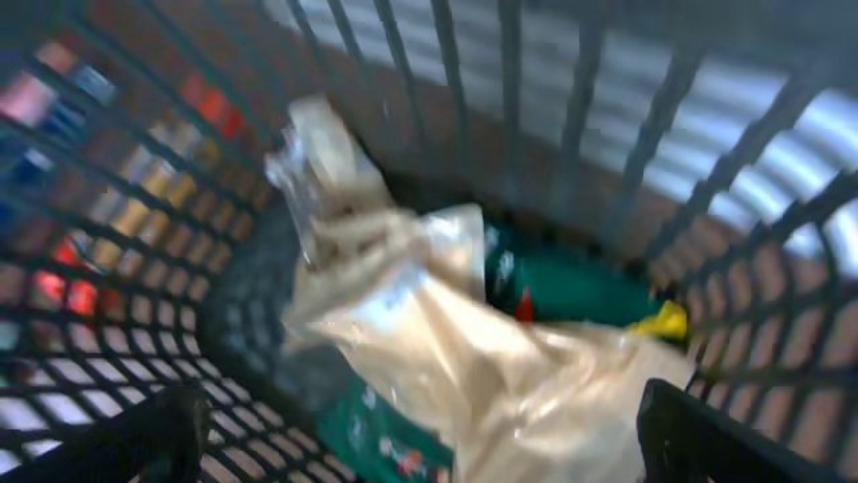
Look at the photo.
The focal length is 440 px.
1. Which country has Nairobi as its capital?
Kenya
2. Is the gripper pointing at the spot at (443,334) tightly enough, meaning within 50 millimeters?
no
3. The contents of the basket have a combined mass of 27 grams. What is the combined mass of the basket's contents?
27 grams
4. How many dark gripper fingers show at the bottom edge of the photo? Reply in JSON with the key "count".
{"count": 2}
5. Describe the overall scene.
The camera looks down into a dark basket with slatted sides. Inside are crumpled beige wrapping and something green with small touches of red and yellow. Blurry, colourful items can be seen outside the basket on the left.
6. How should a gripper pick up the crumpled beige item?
Pinch a raised fold gently and lift slowly.
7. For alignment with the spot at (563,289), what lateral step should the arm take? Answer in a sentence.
The horizontal offset in the image from the tool tip to the spot at (563,289) is 88 millimeters right.
